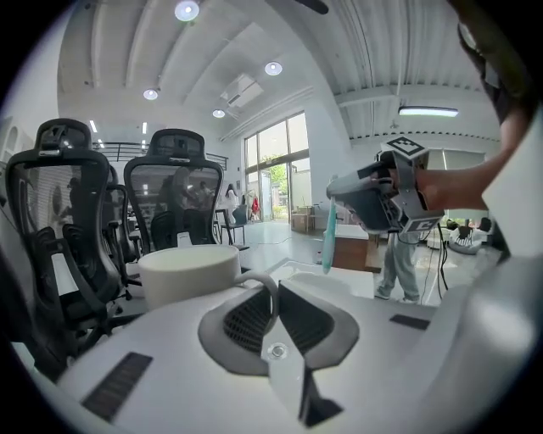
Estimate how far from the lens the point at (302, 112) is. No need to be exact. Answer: Somewhere near 4.2 meters.
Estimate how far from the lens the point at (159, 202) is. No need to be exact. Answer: Somewhere near 0.5 meters.
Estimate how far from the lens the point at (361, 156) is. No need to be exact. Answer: Somewhere near 3.0 meters.
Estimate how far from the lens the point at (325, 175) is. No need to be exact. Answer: Somewhere near 3.6 meters.
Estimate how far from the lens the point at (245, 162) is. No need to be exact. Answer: Somewhere near 6.3 meters.
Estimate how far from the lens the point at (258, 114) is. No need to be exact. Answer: Somewhere near 4.6 meters.
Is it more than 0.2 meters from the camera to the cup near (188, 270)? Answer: no
